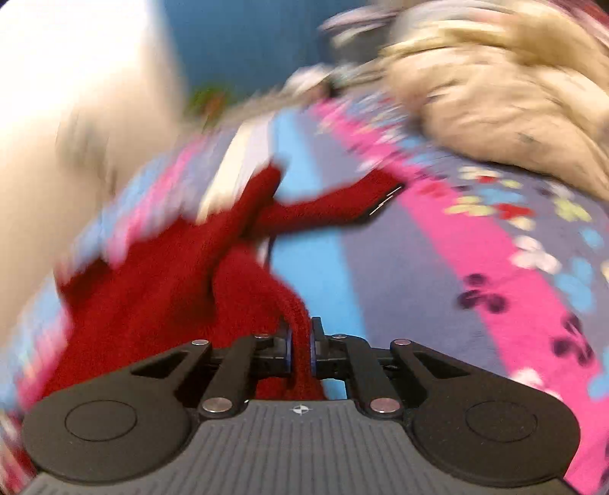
Report the depth value at the surface at (206, 168). (in centimetres) No need to be exact. Reply in plain English. From the viewpoint of this photo, the surface at (206, 168) is 99 centimetres away.
Calculate the distance from the surface at (417, 60) to the surface at (292, 275). (in centimetres) No need to be exact. Reply in plain English. The direct distance between the surface at (417, 60) and the surface at (292, 275) works out to 62 centimetres.
What's farther from the viewpoint: the surface at (74, 133) or the surface at (227, 105)? Reply in plain English. Comparing how far the surface at (74, 133) and the surface at (227, 105) are from the camera, the farther is the surface at (227, 105).
Range to the surface at (292, 275), in centimetres? No need to be exact. Reply in plain English. The surface at (292, 275) appears at a camera distance of 39 centimetres.
Give the depth of the surface at (417, 60) relative to the camera. (in centimetres) No need to be exact. Reply in plain English. From the viewpoint of this photo, the surface at (417, 60) is 55 centimetres away.
